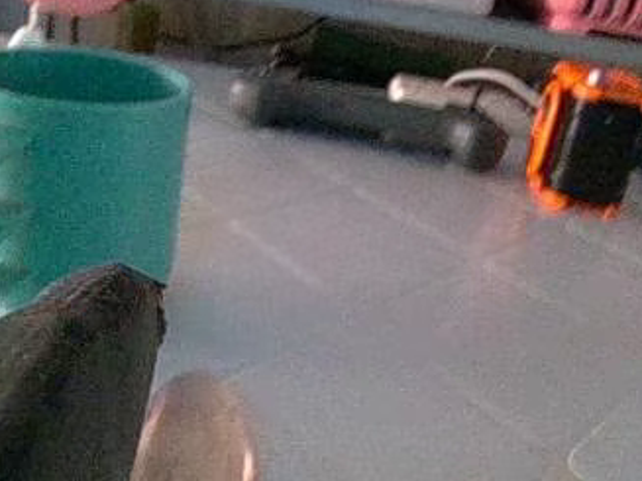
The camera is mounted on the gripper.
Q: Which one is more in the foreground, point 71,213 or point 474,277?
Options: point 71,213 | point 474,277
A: point 71,213
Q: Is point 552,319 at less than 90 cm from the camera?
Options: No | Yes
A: Yes
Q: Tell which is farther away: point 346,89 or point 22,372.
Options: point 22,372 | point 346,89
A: point 346,89
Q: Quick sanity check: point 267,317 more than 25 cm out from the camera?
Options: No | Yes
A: Yes
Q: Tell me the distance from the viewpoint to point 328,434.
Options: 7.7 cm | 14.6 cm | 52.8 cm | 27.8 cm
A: 27.8 cm
